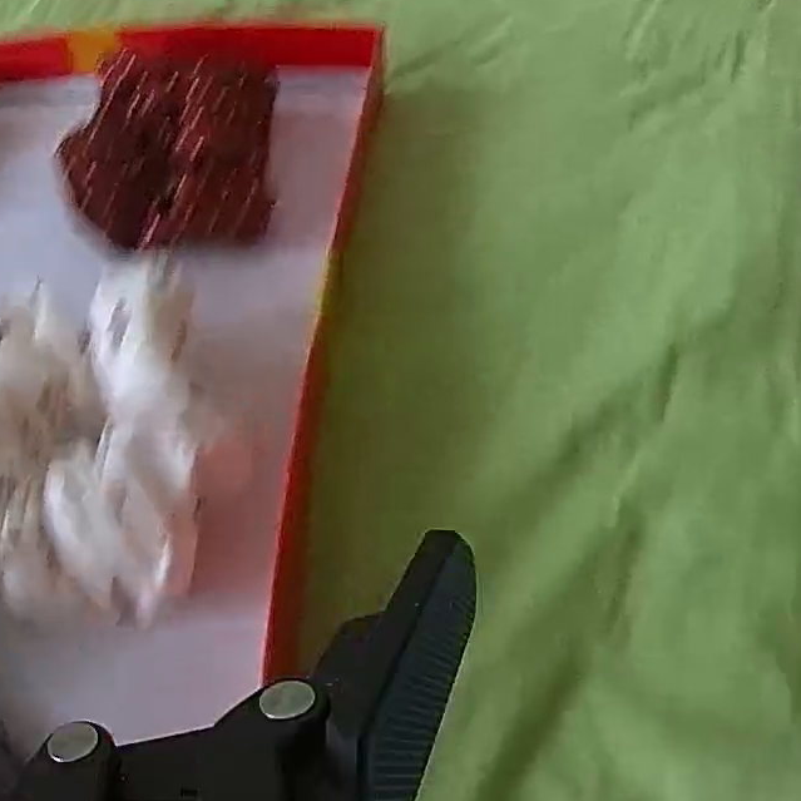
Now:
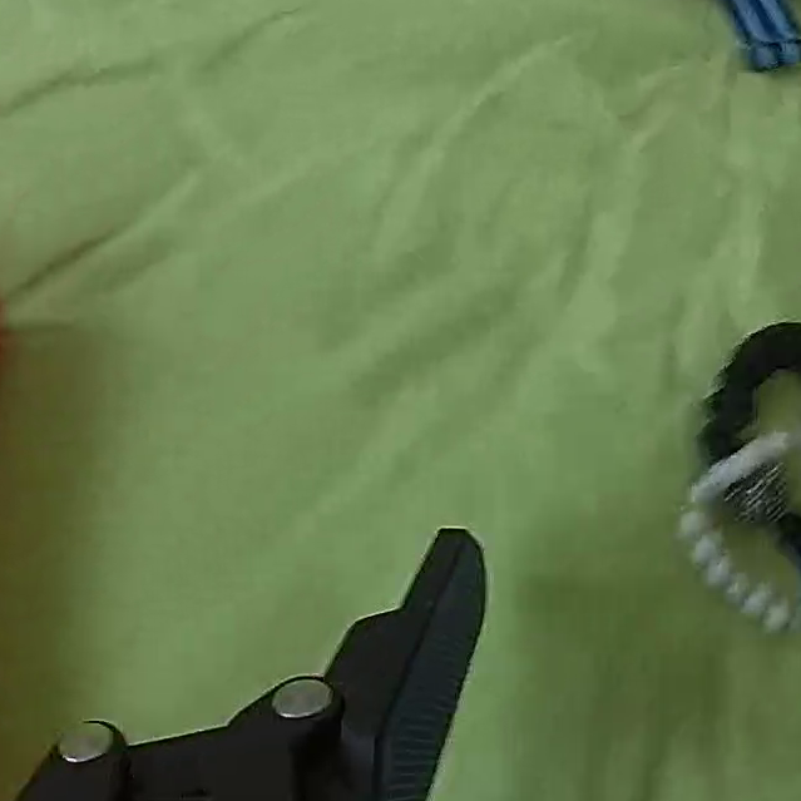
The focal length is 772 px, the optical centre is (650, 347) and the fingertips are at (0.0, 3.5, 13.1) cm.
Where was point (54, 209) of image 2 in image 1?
[412, 36]
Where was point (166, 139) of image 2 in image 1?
[480, 6]
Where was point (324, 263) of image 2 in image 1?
[604, 52]
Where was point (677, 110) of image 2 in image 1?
out of view
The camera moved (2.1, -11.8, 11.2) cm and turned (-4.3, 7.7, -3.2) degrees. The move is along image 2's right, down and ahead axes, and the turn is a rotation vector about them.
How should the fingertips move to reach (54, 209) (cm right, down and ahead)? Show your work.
Same point in image 1: (412, 36)
Lens distortion: too large to triangulate
Estimated depth: about 14.3 cm
Right of the camera: about -14.4 cm
Down from the camera: about -3.3 cm
Offset = (right, down, depth) - fingertips = (-14.4, -3.3, 14.3) - (0.0, 3.5, 13.1) = (-14.4, -6.8, 1.2) cm
If I closed now, would that point be between the fingertips? no
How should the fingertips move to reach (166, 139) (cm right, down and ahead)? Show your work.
Same point in image 1: (480, 6)
Lens distortion: too large to triangulate
Estimated depth: about 16.0 cm
Right of the camera: about -12.1 cm
Down from the camera: about -5.2 cm
Offset = (right, down, depth) - fingertips = (-12.1, -5.2, 16.0) - (0.0, 3.5, 13.1) = (-12.1, -8.7, 2.9) cm
If I closed now, would that point be between the fingertips? no
